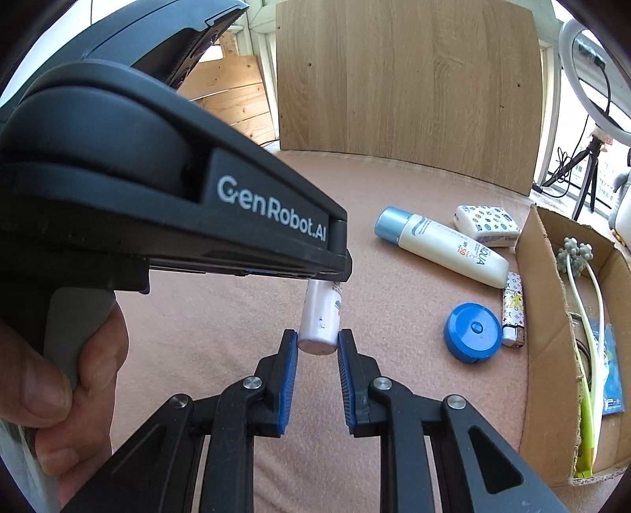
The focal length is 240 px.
Work out which of the bottle at (320, 316) and the spot at pixel (269, 372) is closer to the camera. the spot at pixel (269, 372)
Which sits in front relative to the camera, the spot at pixel (445, 197) or the spot at pixel (478, 342)? the spot at pixel (478, 342)
hey which is further back, the spot at pixel (330, 100) or the spot at pixel (299, 461) the spot at pixel (330, 100)
What's the depth of the spot at pixel (314, 464) in this frame? 11.3 cm
Tell me the distance from the camera to the spot at pixel (359, 296). 20.4 cm
How far is the bottle at (320, 316) to the spot at pixel (445, 197)? 30.0 cm
